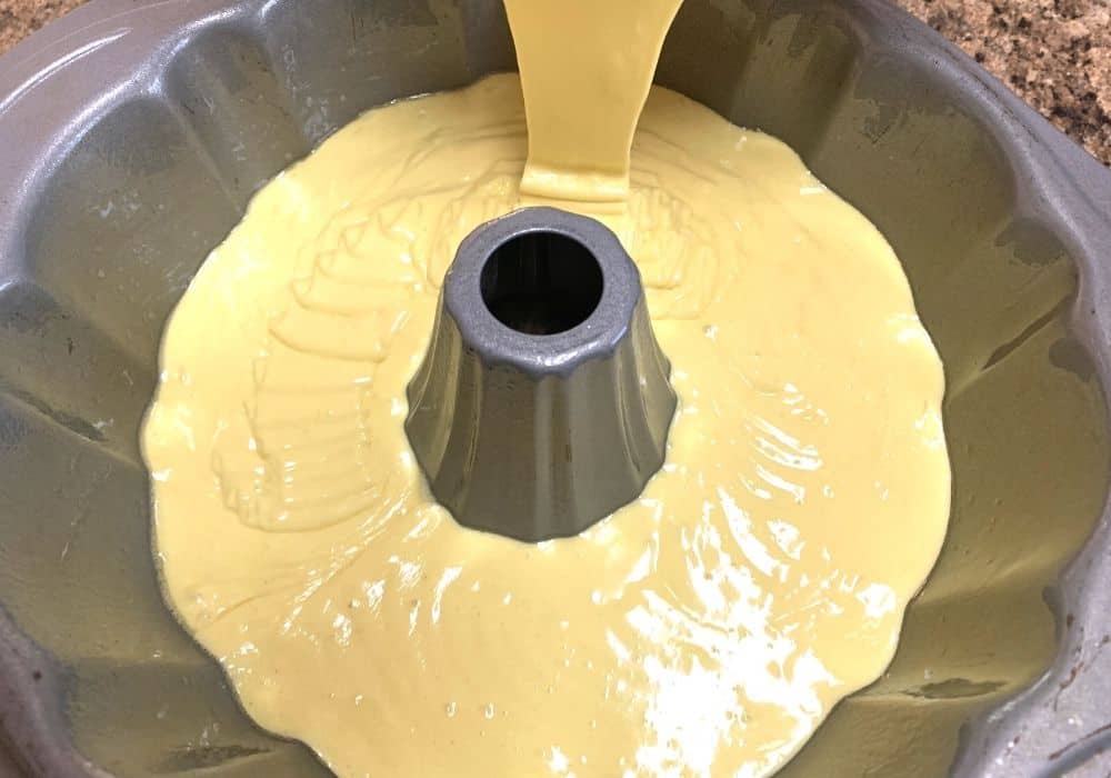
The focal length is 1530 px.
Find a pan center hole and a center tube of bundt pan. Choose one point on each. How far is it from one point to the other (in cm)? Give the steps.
Pan center hole: at (541, 283), depth ≈ 37.7 cm
Center tube of bundt pan: at (539, 381), depth ≈ 33.9 cm
Gap across the image ≈ 2.4 cm
Depth gap = 37.7 - 33.9 = 3.8 cm
Distance = sqrt(gap across the image^2 + depth gap^2) = sqrt(2.4^2 + 3.8^2) = 4.5 cm
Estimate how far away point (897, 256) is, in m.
0.41
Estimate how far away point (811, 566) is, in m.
0.37
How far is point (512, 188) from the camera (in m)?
0.43
